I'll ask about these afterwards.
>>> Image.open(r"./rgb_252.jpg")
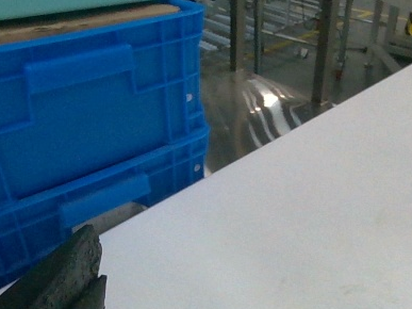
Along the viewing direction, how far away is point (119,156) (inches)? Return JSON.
{"answer_in": 19.8}

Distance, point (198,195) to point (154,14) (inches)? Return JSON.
{"answer_in": 8.6}

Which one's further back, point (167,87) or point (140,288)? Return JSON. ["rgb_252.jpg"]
{"answer": "point (167,87)"}

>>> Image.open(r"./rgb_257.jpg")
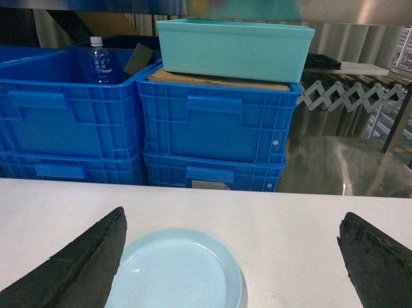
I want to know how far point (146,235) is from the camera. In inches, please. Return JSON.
{"answer_in": 15.9}

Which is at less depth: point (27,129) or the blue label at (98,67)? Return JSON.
{"answer": "point (27,129)"}

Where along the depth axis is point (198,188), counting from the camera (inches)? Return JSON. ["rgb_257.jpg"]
{"answer_in": 23.4}

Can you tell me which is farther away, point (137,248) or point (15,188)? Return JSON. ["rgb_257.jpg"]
{"answer": "point (15,188)"}

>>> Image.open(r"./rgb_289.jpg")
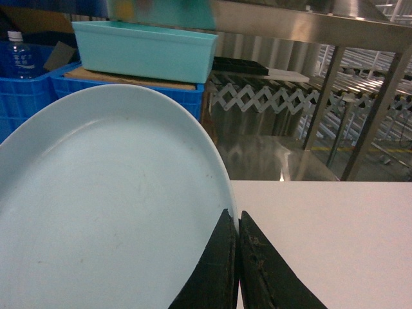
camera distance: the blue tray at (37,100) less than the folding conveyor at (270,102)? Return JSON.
{"answer": true}

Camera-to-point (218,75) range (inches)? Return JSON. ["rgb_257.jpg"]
{"answer_in": 21.4}

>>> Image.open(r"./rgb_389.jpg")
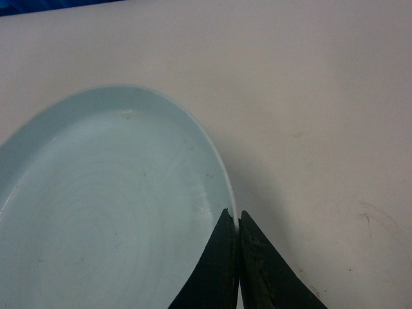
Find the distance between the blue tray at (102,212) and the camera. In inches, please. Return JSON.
{"answer_in": 5.5}

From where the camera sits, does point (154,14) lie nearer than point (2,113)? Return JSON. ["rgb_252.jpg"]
{"answer": false}

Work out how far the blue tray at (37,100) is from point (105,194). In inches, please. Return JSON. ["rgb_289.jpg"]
{"answer_in": 19.1}

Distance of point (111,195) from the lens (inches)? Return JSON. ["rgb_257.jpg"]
{"answer_in": 20.0}

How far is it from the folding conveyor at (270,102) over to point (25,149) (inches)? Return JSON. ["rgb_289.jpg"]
{"answer_in": 61.3}

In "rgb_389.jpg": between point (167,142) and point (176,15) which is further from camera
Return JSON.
{"answer": "point (176,15)"}

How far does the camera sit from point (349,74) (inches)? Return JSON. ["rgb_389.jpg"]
{"answer_in": 7.4}

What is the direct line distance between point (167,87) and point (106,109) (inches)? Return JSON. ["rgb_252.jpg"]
{"answer_in": 3.0}

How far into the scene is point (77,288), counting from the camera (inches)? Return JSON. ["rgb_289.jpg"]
{"answer_in": 4.8}

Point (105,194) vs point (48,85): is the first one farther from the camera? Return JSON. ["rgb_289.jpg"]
{"answer": false}

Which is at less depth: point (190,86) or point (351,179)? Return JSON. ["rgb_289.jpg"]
{"answer": "point (190,86)"}

